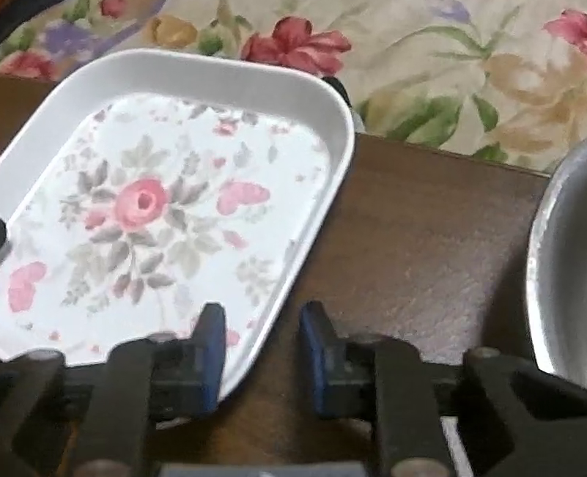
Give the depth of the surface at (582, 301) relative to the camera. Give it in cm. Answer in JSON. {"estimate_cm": 14.4}
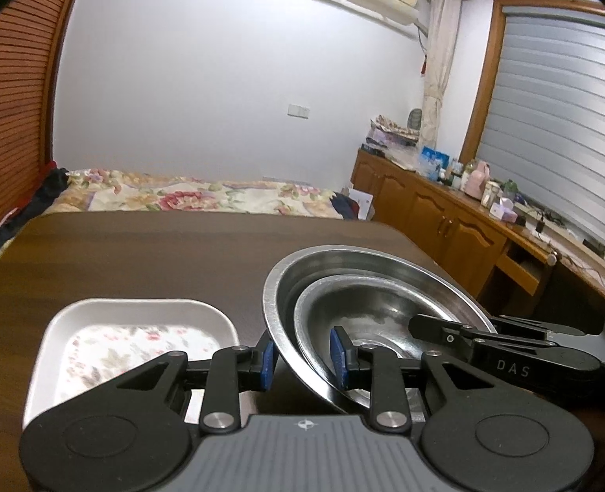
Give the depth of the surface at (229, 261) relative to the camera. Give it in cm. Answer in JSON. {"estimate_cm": 34.8}
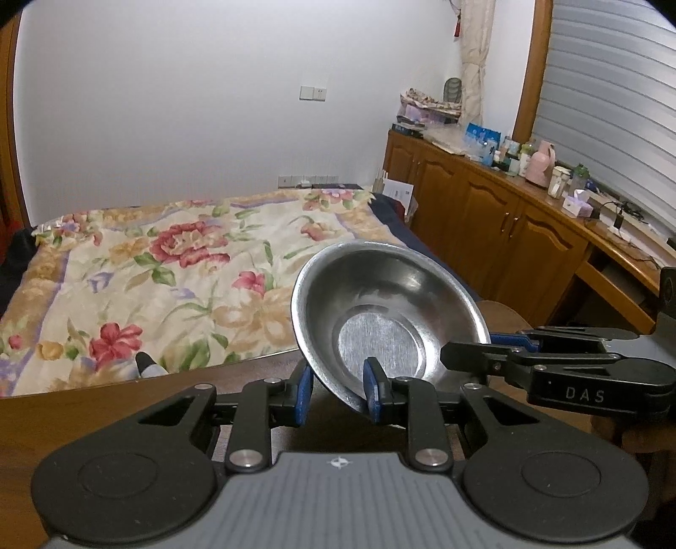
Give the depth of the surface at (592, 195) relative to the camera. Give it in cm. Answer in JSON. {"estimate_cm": 111.6}
